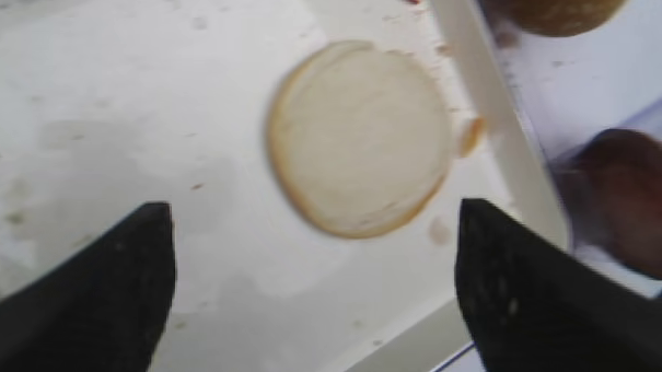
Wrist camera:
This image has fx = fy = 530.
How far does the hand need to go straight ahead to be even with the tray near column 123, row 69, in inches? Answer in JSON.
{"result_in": 4.4}
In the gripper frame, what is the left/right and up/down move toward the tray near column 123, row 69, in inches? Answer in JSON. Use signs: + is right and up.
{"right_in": -3.1, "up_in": 0.3}
